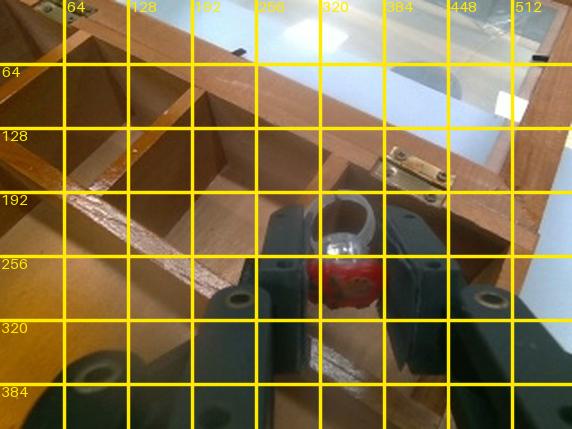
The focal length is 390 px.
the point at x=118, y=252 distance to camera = 0.15m
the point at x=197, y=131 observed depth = 0.16m
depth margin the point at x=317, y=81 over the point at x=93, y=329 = 0.06m
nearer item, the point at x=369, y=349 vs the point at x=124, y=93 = the point at x=369, y=349
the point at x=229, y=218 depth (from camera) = 0.18m
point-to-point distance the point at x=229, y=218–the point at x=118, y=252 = 0.05m
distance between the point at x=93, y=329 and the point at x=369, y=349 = 0.11m
